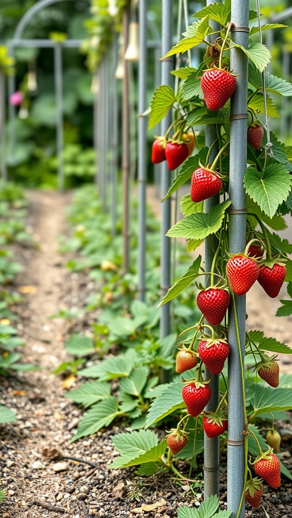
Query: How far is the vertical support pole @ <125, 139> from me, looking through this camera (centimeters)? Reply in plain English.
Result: I'd estimate 179.7 cm.
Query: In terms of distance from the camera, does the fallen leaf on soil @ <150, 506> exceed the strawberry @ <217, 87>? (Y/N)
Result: Y
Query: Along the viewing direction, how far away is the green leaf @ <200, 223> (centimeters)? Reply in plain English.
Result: Somewhere near 86.5 cm.
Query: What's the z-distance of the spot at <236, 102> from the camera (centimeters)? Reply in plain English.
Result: Maybe 84.2 cm.
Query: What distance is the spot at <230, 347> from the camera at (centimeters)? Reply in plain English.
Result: Depth: 86.5 cm.
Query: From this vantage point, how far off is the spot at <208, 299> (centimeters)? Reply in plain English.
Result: The spot at <208, 299> sits about 83.6 cm away.
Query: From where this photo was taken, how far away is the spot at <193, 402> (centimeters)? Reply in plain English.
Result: 85.3 cm or so.
